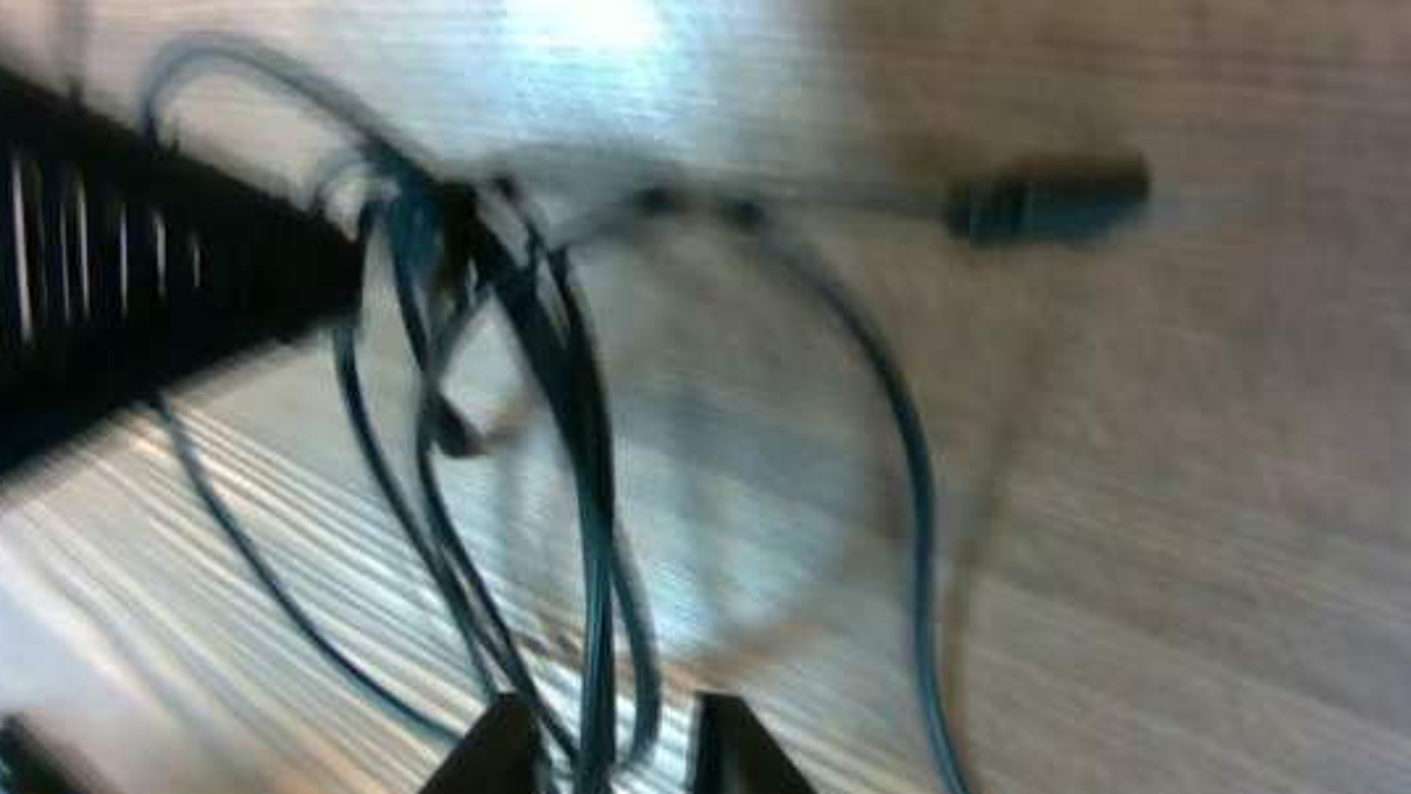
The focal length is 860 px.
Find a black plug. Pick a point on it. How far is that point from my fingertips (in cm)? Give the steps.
Where the fingertips would meet: at (623, 734), depth ≈ 9.5 cm
Black plug: at (1049, 201), depth ≈ 13.4 cm
Ahead = object depth - fingertip depth = 13.4 - 9.5 = 3.9 cm
Right of the fingertips ≈ 6.7 cm
Down from the fingertips ≈ -7.0 cm
Straight-line distance = √(ahead² + right² + down²) = √(3.9² + 6.7² + (-7.0)²) = 10.4 cm
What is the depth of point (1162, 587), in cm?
13.5
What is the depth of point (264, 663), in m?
0.297
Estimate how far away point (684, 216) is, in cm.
17.2
